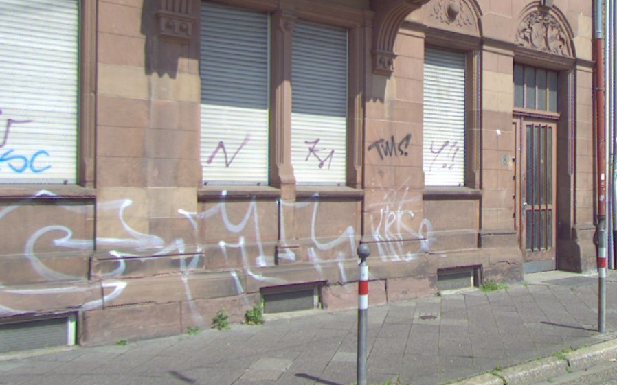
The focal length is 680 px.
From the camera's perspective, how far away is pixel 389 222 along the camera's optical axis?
857 centimetres

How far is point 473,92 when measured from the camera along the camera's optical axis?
961 centimetres

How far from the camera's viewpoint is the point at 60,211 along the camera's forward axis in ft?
21.2

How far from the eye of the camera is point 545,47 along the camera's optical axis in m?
10.4

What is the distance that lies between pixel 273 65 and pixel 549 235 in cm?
576

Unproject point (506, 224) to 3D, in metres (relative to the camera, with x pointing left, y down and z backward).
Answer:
(-2.92, 0.46, -9.81)

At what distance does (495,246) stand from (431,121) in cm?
198

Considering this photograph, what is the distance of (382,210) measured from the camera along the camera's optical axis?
8.49m

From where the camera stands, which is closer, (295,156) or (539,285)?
(295,156)

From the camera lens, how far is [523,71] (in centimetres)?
1053

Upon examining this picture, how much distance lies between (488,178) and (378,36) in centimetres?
272

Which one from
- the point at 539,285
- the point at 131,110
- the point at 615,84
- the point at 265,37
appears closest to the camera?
the point at 131,110

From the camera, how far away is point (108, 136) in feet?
21.8

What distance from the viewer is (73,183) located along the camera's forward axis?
6.59 metres

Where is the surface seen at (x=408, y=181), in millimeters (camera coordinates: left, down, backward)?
(-1299, -140, -8751)

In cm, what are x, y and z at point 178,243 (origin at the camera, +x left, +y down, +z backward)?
(127, 49, -702)

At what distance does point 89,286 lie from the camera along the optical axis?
6.52 m

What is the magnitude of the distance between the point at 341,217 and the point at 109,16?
10.9 ft

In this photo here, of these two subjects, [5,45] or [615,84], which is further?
[615,84]

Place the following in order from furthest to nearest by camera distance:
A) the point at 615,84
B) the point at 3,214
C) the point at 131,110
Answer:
1. the point at 615,84
2. the point at 131,110
3. the point at 3,214

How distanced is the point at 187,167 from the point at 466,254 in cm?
412

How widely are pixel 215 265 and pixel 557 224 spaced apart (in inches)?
251
